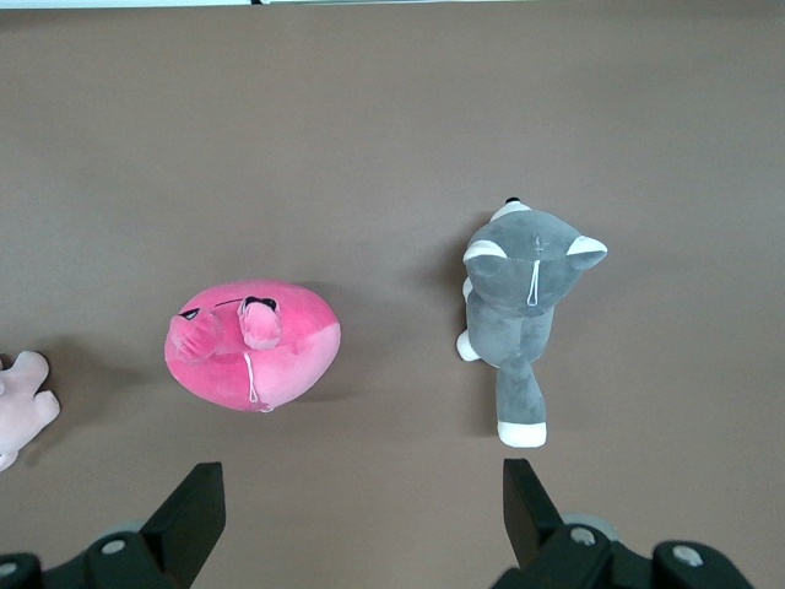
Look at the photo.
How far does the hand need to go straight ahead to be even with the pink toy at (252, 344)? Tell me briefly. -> To be level with the pink toy at (252, 344), the gripper must still advance 10.7 in.
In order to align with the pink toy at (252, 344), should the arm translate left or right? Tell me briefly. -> Compared with the jaws, the pink toy at (252, 344) is off to the left.
